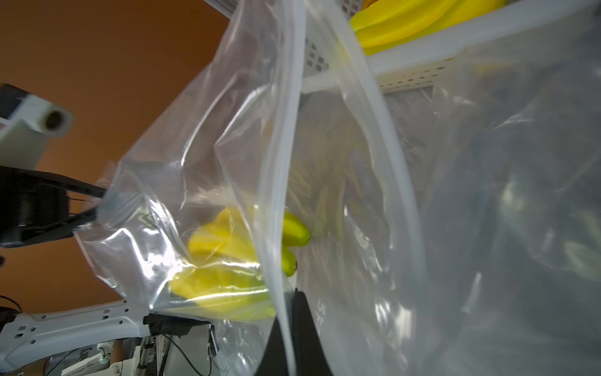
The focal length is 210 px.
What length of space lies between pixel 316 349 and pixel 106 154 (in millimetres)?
755

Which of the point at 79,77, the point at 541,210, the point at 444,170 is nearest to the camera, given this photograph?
the point at 541,210

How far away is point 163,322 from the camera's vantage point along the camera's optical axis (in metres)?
0.410

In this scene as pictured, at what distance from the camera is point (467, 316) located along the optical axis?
0.538ft

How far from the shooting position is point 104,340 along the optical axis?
37.8 centimetres

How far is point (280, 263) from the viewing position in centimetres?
8.9

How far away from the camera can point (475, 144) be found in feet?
0.599

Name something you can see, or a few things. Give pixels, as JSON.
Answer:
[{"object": "banana", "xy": [294, 229]}]

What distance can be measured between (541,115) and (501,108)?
24 mm

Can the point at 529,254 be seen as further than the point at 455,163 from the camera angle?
No

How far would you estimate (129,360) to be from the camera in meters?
1.075

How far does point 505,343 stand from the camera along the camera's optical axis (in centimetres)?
14.6

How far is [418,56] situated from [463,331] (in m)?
0.192

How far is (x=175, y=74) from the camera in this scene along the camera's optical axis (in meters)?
0.646

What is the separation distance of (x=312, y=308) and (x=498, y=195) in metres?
0.239

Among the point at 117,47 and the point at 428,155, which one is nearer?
the point at 428,155

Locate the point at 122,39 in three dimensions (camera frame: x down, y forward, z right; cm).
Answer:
(-36.4, 57.2, -46.6)

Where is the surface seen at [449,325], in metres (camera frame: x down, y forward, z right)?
(0.108, 0.172, 0.127)
